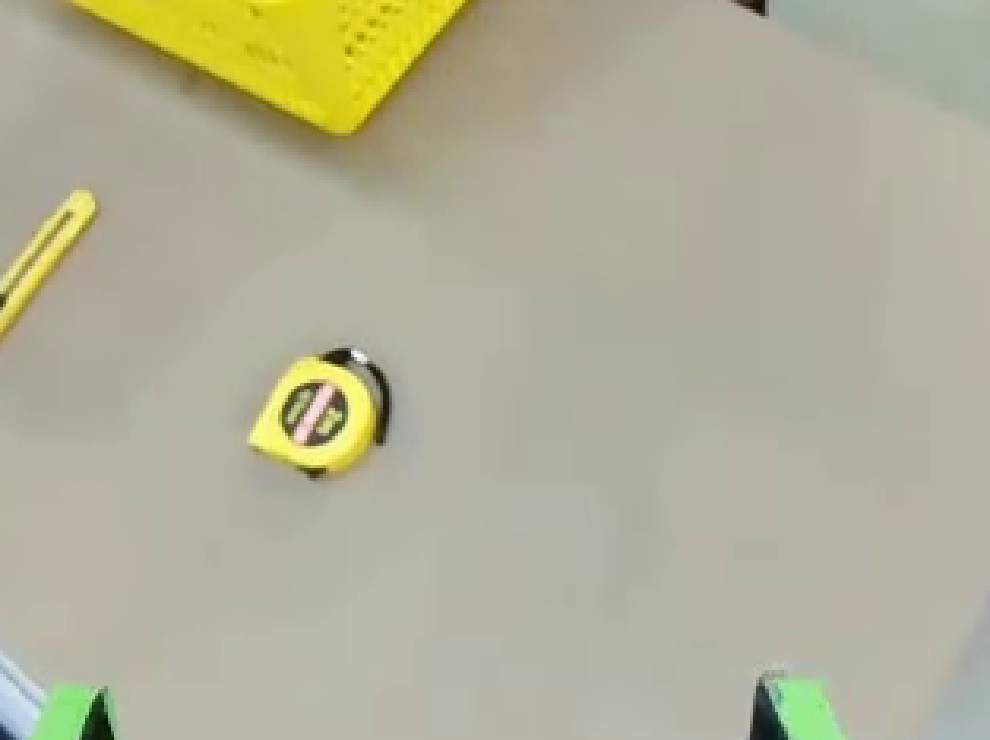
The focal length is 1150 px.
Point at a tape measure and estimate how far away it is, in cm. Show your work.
Location: (321, 419)
Opposite edges: (279, 386), (383, 438)
Size in pixels = √((383 − 279)² + (438 − 386)²) = 116 px
Physical size ≈ 6.4 cm
Depth = focal length × physical size / size in pixels = 1150 × 6.4 / 116 = 63.4 cm
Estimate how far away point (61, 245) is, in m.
0.708
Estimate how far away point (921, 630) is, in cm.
54.2
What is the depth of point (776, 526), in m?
0.577
